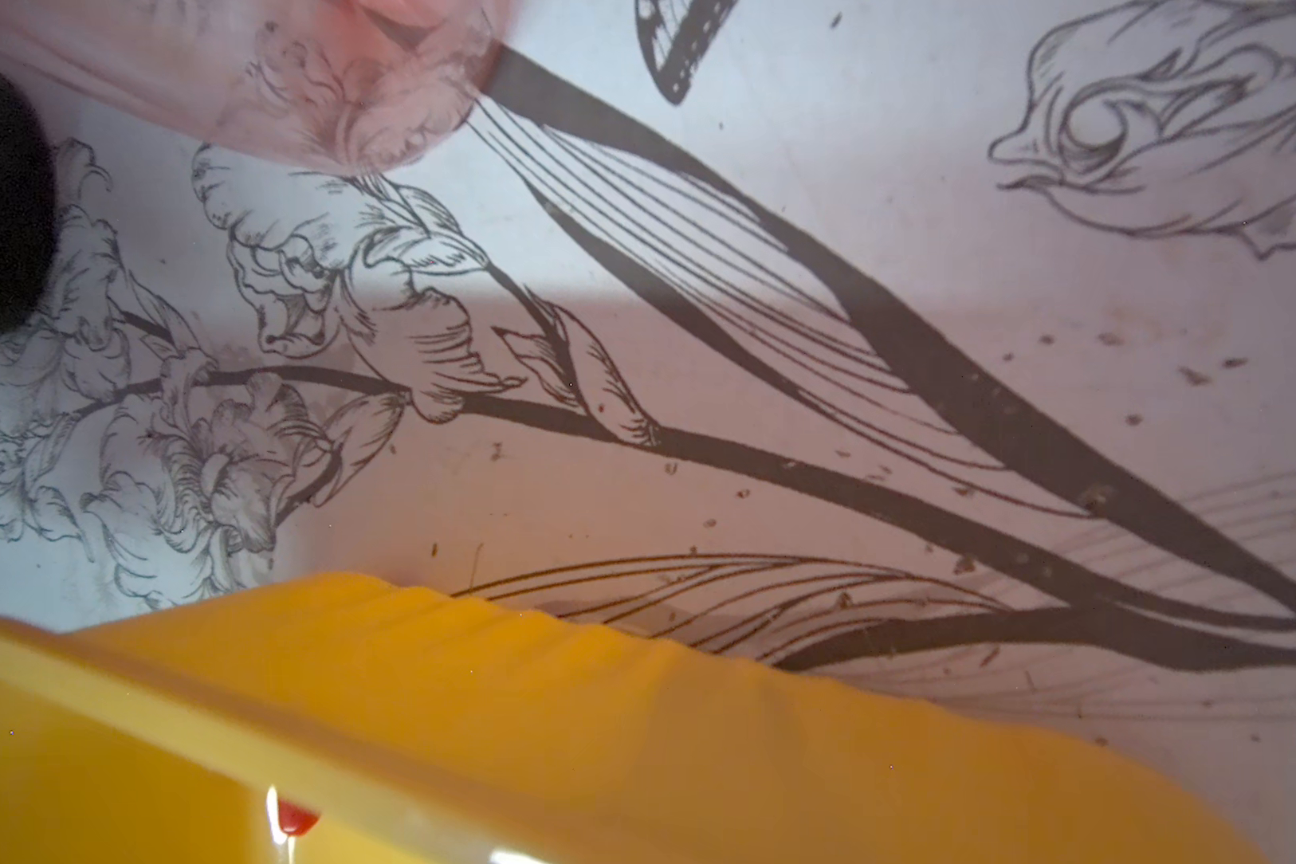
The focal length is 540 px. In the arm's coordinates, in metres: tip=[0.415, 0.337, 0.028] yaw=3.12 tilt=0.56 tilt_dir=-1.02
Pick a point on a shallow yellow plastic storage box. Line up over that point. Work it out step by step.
Shallow yellow plastic storage box: pixel (773, 807)
Spot straight below the gripper: (738, 681)
Error right in the picture: about 0.017 m
Error up in the picture: about 0.007 m, ignoring height (the point only appears below the landing spot because of the viewpoint)
Picture right, in the arm's axes = (cos(yaw), sin(yaw)) = (cos(3.12), sin(3.12)) = (-1.000, 0.022)
Picture up, in the arm's axes = (-sin(yaw), cos(yaw)) = (-0.022, -1.000)
Move = error right * picture right + error up * picture up = 0.017 * (-1.000, 0.022) + 0.007 * (-0.022, -1.000) = (-0.017, -0.007) m
Target = tip + move = (0.415, 0.337) + (-0.017, -0.007) = (0.398, 0.330) m
Length of the move = sqrt((-0.017)^2 + (-0.007)^2) = 0.018 m
Already lined up (within 0.02 m)? 0.018 < 0.02, so yes
